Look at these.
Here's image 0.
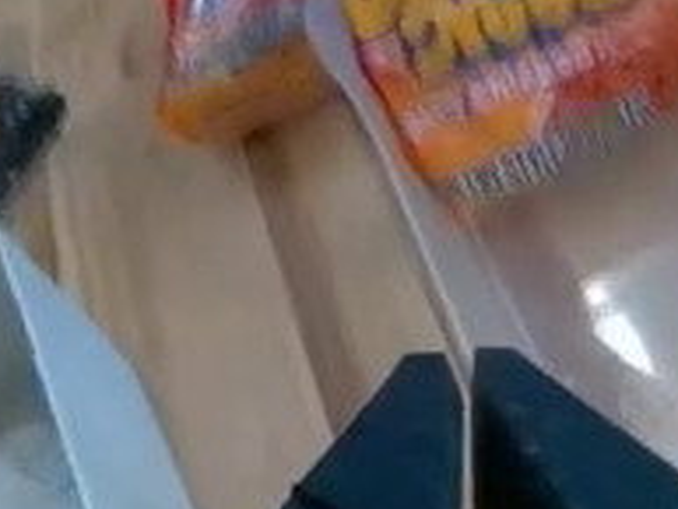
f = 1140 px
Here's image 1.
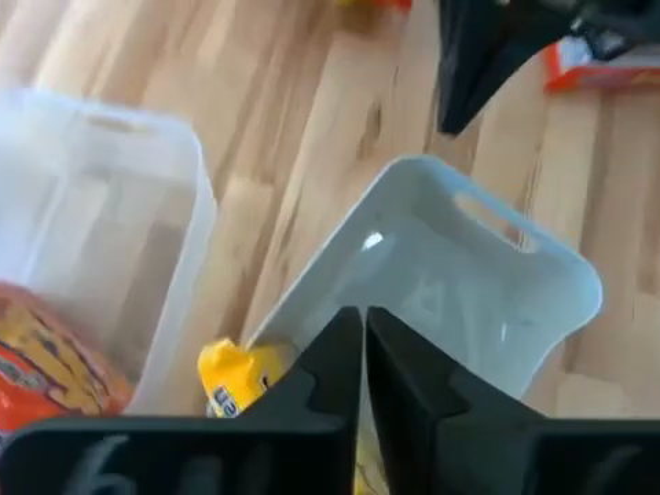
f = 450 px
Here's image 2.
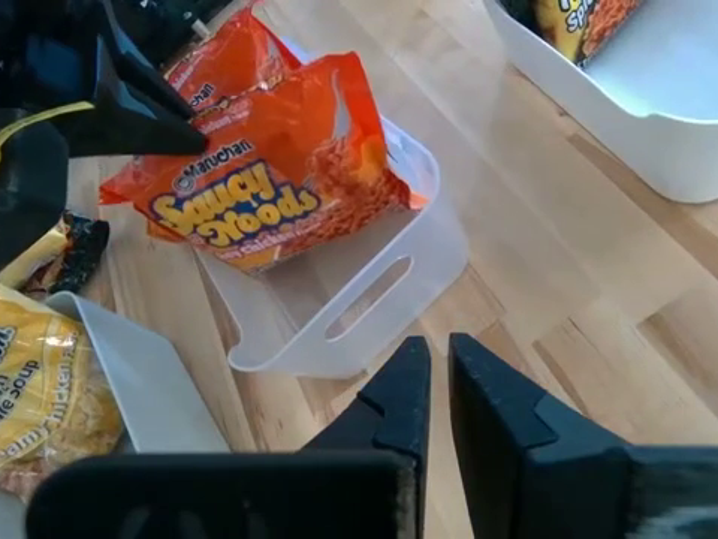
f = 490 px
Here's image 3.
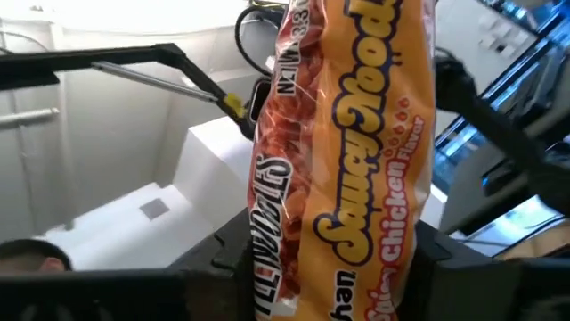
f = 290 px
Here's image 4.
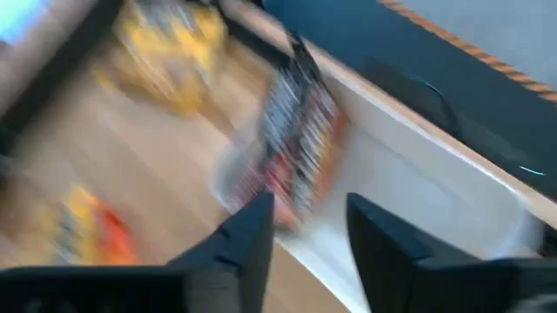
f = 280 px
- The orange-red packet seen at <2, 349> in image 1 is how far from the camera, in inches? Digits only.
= 8.3
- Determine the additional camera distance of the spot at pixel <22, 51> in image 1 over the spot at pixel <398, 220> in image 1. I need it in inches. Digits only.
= 2.2
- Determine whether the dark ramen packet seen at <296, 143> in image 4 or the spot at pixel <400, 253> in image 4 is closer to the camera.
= spot at pixel <400, 253> in image 4
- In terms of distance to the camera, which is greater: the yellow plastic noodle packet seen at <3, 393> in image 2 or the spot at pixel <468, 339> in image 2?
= yellow plastic noodle packet seen at <3, 393> in image 2
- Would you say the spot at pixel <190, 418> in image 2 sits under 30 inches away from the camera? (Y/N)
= Y
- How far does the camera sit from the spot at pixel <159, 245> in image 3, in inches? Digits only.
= 127.7
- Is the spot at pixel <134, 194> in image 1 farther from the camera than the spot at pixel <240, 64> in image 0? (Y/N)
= N
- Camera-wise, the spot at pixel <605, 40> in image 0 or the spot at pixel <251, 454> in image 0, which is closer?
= spot at pixel <605, 40> in image 0
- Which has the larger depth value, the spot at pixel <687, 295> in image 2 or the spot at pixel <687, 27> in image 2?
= spot at pixel <687, 27> in image 2
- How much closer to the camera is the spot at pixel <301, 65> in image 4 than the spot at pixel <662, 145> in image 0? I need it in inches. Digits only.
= 6.3
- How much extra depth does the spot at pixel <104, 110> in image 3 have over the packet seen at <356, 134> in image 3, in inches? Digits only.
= 92.0
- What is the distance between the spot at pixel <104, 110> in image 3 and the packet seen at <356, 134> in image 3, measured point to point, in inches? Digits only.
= 112.3
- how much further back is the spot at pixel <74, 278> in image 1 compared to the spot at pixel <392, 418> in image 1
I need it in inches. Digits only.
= 9.3
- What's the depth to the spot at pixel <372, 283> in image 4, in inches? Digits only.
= 3.1
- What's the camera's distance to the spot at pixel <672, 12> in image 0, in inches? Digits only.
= 12.2
